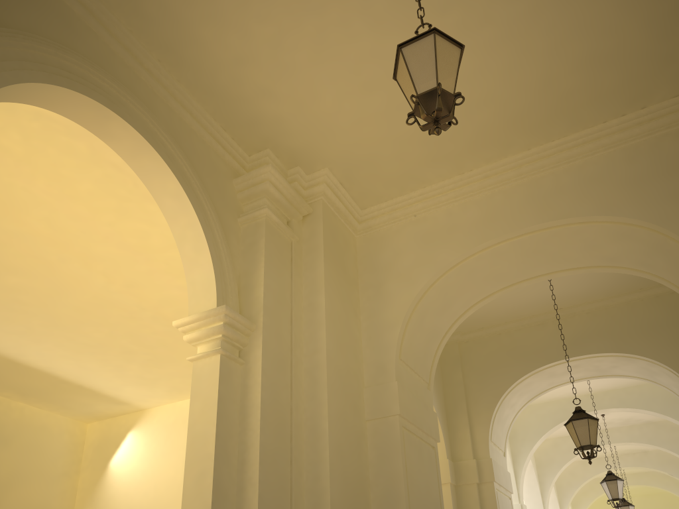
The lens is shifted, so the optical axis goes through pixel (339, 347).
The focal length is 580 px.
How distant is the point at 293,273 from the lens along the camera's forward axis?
23.0ft

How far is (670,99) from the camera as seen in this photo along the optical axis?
21.7 ft

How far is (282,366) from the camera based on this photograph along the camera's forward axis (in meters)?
6.32

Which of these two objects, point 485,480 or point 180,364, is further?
point 180,364

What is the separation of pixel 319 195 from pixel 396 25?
234 cm

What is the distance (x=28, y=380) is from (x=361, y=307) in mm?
9576

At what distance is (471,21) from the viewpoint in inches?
223

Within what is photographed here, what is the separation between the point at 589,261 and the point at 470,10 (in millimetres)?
3632

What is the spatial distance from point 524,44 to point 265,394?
443 cm

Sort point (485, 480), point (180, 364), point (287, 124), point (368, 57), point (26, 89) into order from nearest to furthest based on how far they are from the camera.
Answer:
point (26, 89), point (368, 57), point (287, 124), point (485, 480), point (180, 364)

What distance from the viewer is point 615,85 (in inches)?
252

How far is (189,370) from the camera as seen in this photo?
13.3 m

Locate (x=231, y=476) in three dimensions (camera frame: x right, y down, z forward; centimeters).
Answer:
(-102, 123, 552)

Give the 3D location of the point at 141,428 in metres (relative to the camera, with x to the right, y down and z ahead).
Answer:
(-5.27, 2.17, 15.45)

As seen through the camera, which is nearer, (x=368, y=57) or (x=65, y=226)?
(x=368, y=57)

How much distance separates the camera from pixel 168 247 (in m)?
9.02

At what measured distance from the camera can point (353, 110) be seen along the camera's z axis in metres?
6.60

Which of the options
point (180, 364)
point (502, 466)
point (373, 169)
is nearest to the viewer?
point (373, 169)

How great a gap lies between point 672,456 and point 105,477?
18.9 meters

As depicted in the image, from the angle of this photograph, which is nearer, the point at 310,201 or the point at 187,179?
the point at 187,179

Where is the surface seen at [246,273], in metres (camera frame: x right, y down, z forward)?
(-1.05, -0.83, 6.57)

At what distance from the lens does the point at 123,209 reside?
8163 millimetres

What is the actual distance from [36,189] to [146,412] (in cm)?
882
